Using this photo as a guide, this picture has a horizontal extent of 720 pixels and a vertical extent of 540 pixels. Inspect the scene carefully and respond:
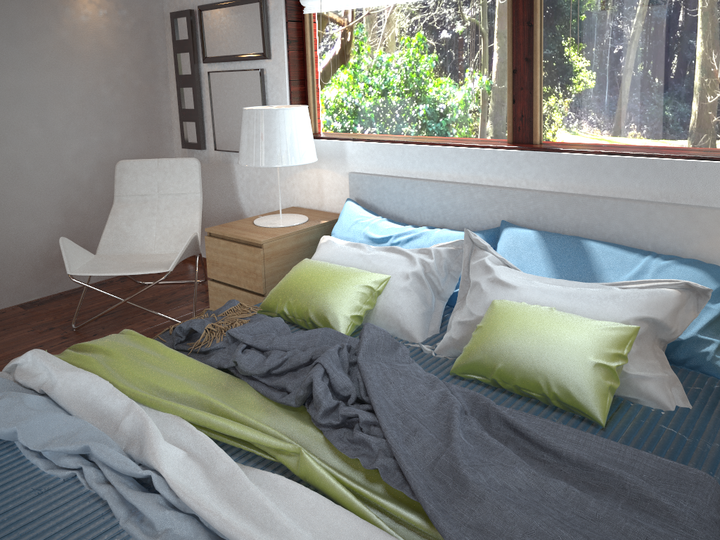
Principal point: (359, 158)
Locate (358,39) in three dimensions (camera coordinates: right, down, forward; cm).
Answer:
(-1, -63, 326)

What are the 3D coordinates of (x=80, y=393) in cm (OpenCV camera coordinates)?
(-80, 67, 176)

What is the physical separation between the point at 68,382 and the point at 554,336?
4.62 ft

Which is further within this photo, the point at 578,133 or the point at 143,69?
the point at 143,69

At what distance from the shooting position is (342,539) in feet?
3.91

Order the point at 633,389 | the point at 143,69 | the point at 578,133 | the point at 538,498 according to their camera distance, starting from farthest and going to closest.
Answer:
the point at 143,69
the point at 578,133
the point at 633,389
the point at 538,498

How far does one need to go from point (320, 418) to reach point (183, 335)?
86 centimetres

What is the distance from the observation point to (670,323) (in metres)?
1.86

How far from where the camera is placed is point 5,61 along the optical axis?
3.42 m

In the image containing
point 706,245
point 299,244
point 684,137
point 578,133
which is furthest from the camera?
point 299,244

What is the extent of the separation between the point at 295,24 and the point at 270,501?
8.65 feet

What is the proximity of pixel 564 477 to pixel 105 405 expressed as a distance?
1216 millimetres

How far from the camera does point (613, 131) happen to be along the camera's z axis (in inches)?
97.1

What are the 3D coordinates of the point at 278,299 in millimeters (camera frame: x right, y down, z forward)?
(-318, 548, 2382)

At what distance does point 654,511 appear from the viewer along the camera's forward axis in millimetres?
1132

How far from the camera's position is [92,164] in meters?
3.84

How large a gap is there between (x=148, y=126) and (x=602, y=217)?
9.73 ft

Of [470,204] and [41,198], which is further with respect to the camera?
[41,198]

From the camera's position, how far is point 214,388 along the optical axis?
1.75 meters

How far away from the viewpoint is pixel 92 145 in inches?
151

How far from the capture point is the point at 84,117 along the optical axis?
3781 mm

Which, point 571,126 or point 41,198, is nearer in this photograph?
point 571,126

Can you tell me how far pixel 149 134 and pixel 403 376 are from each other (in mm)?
3041
